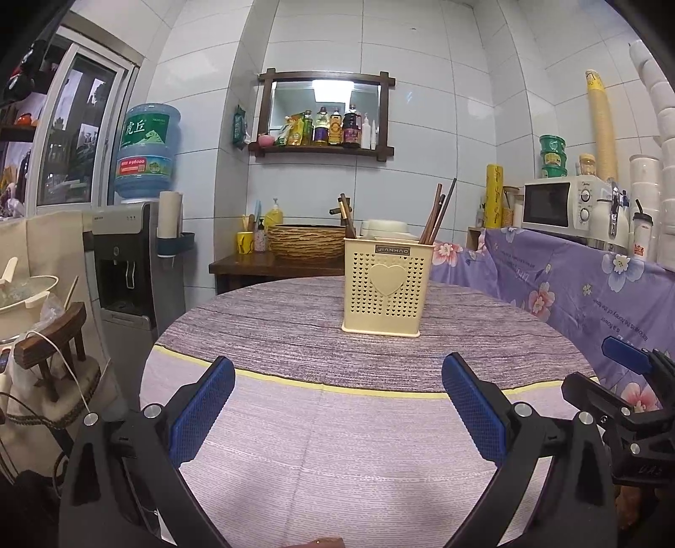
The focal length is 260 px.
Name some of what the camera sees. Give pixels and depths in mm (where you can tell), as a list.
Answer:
- microwave [561, 207]
- cream perforated utensil holder [385, 289]: 396 mm
- water dispenser [134, 261]
- woven basket [305, 240]: 950 mm
- round table [295, 329]: 421 mm
- wooden chair [65, 328]

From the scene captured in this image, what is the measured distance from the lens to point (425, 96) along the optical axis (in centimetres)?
117.3

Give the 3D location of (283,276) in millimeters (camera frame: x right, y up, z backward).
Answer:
(-205, 23, -949)

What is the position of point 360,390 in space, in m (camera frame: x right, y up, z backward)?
(0.025, -0.122, -0.274)

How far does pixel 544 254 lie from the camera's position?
74.6 cm

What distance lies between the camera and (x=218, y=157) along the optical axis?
894mm

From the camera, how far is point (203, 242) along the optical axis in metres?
0.97

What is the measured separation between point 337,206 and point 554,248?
1.05 m

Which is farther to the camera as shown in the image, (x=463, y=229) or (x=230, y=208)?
(x=463, y=229)

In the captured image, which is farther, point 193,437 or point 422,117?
point 422,117

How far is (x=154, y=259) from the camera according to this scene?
29.63 inches

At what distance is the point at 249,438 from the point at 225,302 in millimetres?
376

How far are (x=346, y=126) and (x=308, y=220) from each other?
1.777ft

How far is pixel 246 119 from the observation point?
3.517ft

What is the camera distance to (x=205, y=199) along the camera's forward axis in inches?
36.34

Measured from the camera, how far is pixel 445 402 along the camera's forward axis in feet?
0.82

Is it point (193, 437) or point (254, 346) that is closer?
point (193, 437)

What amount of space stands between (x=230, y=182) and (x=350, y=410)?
1.12 m
